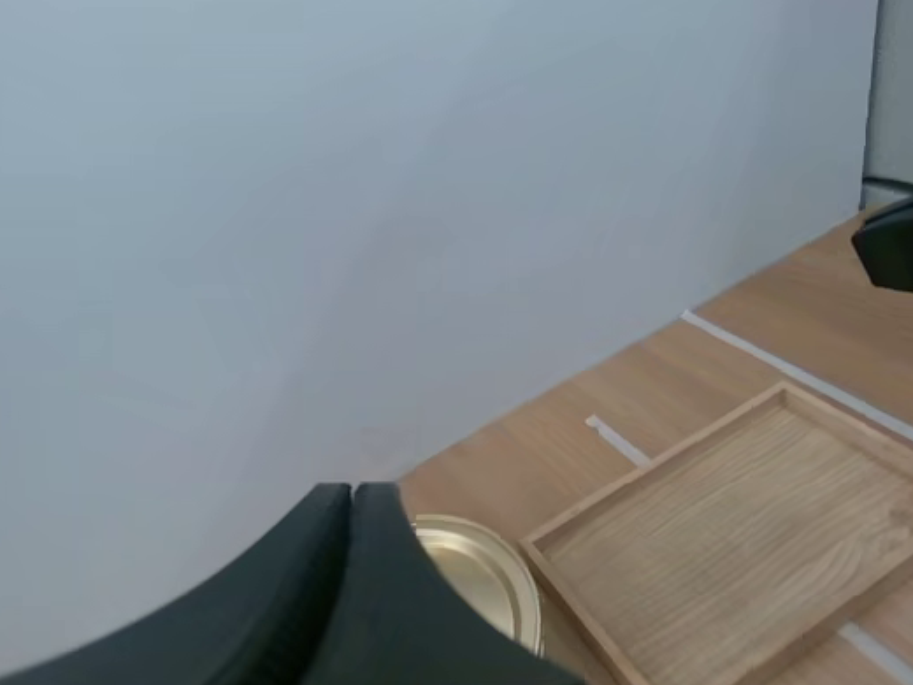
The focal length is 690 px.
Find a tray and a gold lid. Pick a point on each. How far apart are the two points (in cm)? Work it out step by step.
Tray: pixel (715, 562), depth ~ 44.8 cm
Gold lid: pixel (483, 569), depth ~ 41.8 cm
Gap in the image plane ~ 15.5 cm
Depth gap = 44.8 - 41.8 = 3.0 cm
Distance = sqrt(gap in the image plane**2 + depth gap**2) = sqrt(15.5**2 + 3.0**2) = 15.8 cm
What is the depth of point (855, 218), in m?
0.725
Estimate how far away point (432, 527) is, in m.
0.450
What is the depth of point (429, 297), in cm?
55.8
